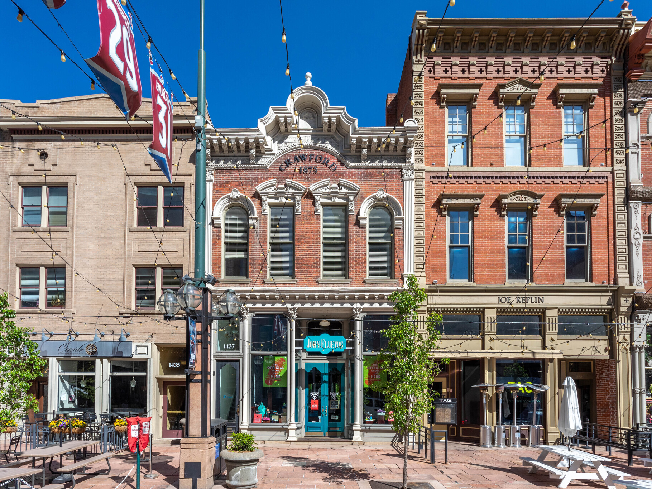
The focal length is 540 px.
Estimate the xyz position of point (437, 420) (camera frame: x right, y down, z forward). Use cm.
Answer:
(328, 519, 1605)

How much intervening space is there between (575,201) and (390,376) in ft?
33.3

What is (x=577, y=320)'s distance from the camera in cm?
1814

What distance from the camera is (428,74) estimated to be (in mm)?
18824

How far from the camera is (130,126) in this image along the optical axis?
18.0 metres

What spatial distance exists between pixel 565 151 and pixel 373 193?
6.79 m

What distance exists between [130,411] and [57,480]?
239 inches

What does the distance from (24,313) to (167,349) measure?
4876 millimetres

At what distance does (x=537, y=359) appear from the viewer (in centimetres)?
1803

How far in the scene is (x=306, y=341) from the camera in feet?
58.3

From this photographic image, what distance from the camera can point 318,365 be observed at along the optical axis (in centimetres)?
1775

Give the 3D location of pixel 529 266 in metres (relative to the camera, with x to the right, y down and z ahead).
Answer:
(6.77, 0.73, 18.20)

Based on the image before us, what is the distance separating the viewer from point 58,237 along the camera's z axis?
721 inches

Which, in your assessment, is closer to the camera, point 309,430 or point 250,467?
point 250,467

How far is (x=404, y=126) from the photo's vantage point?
18008mm

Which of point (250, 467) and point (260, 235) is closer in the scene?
point (250, 467)

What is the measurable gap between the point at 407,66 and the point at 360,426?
13037 mm

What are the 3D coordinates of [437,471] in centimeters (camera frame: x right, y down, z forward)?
(274, 559, 1344)

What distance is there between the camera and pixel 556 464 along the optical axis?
13.4 m

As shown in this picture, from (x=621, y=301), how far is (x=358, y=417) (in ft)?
30.4

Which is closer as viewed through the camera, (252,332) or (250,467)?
(250,467)
